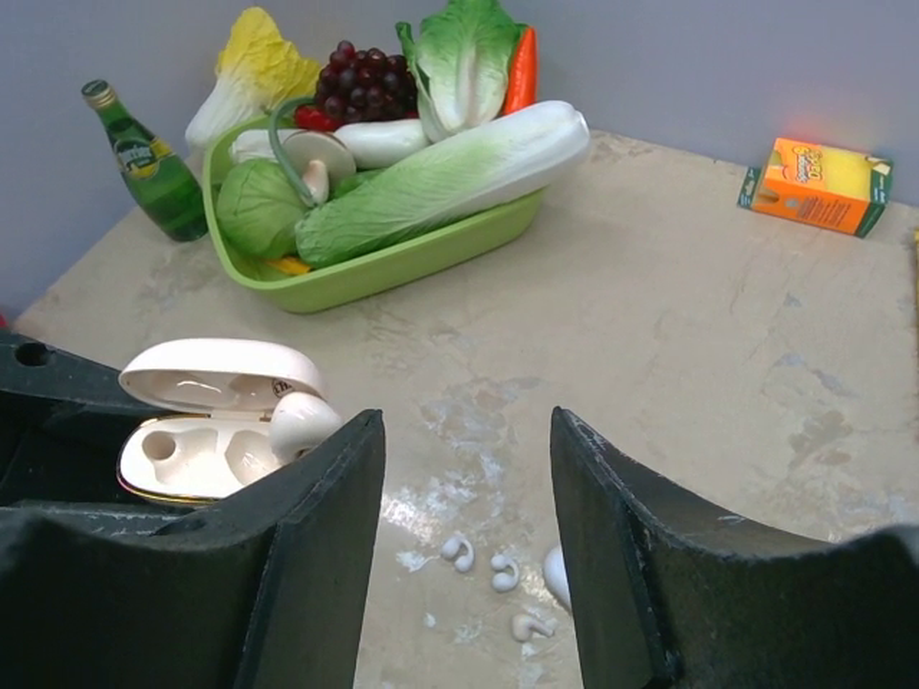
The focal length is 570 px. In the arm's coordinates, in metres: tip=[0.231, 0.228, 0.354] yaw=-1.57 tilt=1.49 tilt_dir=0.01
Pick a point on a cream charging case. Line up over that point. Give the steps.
Cream charging case: pixel (196, 455)
Spot straight below the gripper: (516, 630)
Gap right in the picture ≈ -0.069 m
Gap up in the picture ≈ -0.010 m (as if seen from straight overhead; perspective puts the point's pixel above the landing spot)
Picture right, in the arm's axes = (cos(yaw), sin(yaw)) = (cos(-1.57), sin(-1.57)) = (0.001, -1.000)
Picture up, in the arm's axes = (-sin(yaw), cos(yaw)) = (1.000, 0.001)
Move = gap right × picture right + gap up × picture up = -0.069 × (0.001, -1.000) + (-0.010) × (1.000, 0.001) = (-0.010, 0.069) m
Target = tip + move = (0.231, 0.228) + (-0.010, 0.069) = (0.221, 0.297) m
Distance to move = √((-0.010)² + 0.069²) = 0.070 m
Lined up to begin with (within 0.02 m)? 0.070 ≥ 0.02, so no
